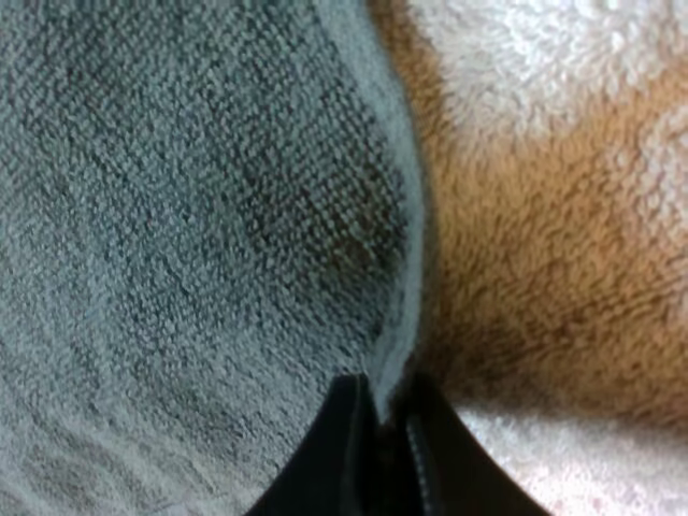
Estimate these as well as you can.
<question>What's the 3D distance pixel [384, 165] to pixel [644, 231]?</question>
<answer>0.042 m</answer>
<question>Ranking pixel [186, 296] and pixel [384, 165] by distance from the camera, which comes out farther?</question>
<answer>It would be pixel [186, 296].</answer>
<question>Measure pixel [463, 333] to pixel [589, 206], straight line.</question>
<answer>~0.033 m</answer>
<question>hey which is further back, pixel [644, 231] or pixel [463, 333]</question>
<answer>Pixel [463, 333] is the more distant one.</answer>
<question>Could you tell me how far apart pixel [186, 296] and pixel [605, 438] really are?</question>
<answer>I get 0.087 m.</answer>
<question>Looking at this photo, what's the depth of pixel [258, 53]?</question>
<answer>That's 0.110 m.</answer>
<question>From this vantage point, how far off is pixel [589, 206]?</question>
<answer>It's about 0.102 m away.</answer>
